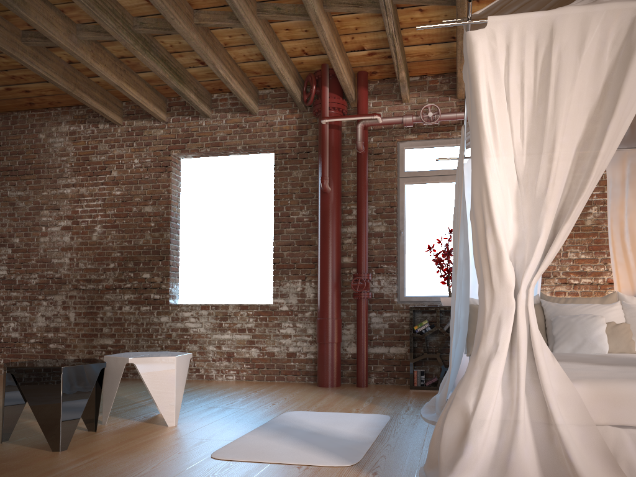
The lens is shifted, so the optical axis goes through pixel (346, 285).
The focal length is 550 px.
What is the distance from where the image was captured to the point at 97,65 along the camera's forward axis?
534 cm

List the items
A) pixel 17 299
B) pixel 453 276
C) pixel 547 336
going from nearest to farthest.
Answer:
1. pixel 547 336
2. pixel 453 276
3. pixel 17 299

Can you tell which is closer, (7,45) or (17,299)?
(7,45)

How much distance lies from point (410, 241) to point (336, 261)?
861 mm

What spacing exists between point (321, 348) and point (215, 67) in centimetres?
299

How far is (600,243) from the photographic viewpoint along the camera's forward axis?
5562mm

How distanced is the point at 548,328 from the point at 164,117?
16.5 ft

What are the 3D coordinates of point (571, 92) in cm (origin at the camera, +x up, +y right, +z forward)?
(81, 95, 230)

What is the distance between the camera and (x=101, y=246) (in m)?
6.72

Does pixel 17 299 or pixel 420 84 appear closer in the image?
pixel 420 84

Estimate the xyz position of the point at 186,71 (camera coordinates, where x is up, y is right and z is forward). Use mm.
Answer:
(2310, -1723, 5892)

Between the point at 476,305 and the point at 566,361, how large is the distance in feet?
3.83

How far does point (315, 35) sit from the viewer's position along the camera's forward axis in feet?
17.1

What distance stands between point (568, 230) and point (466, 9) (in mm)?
2784

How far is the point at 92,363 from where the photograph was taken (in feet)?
11.0

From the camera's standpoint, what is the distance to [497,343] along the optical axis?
232cm

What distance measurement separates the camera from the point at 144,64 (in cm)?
579

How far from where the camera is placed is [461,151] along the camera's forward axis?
388 cm

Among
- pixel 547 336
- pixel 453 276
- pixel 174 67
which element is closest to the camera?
pixel 547 336

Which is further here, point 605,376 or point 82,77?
point 82,77

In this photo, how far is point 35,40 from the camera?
204 inches

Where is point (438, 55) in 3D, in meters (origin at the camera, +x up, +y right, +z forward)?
(2.34, 0.93, 5.56)

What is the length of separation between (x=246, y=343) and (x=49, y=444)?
3.20m
